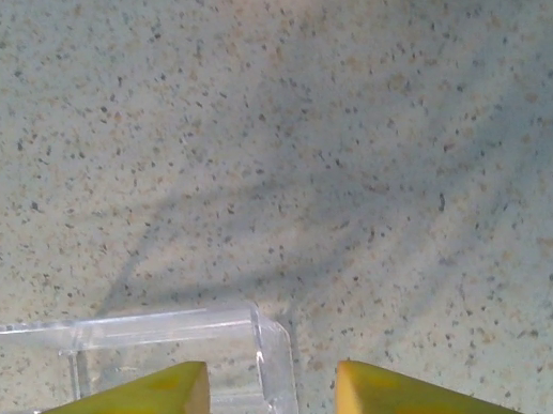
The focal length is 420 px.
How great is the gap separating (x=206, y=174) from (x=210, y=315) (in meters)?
0.065

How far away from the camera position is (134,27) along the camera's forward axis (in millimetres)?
203

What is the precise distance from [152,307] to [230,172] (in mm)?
73

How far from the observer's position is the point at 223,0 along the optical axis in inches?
7.81

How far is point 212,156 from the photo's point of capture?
7.65 inches

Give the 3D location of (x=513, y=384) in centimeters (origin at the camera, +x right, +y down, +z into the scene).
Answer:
(10.0, 7.5, 17.4)

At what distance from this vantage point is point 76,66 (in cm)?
20.5

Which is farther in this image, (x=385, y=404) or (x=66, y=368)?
(x=66, y=368)

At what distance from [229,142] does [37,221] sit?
0.103 metres

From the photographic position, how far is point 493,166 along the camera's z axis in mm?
180

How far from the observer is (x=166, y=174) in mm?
196

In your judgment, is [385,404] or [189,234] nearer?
[385,404]

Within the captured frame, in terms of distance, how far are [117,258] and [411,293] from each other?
13.6 cm

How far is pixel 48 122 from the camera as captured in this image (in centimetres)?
20.5

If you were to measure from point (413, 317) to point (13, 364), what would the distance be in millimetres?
193

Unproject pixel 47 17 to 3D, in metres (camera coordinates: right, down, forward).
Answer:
(-0.114, -0.094, 0.208)

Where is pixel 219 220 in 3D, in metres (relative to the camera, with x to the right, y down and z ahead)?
(-0.026, 0.006, 0.192)

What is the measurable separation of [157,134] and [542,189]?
17.1 cm

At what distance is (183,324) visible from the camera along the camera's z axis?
0.191 metres

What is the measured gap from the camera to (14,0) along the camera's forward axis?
21.1 cm
